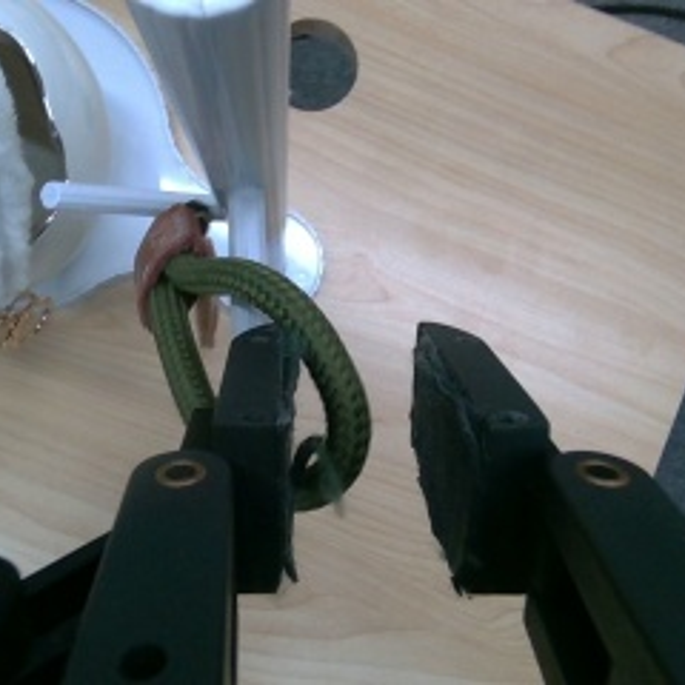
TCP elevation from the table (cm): 21.3
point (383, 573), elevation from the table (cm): 0.0
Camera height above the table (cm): 32.5
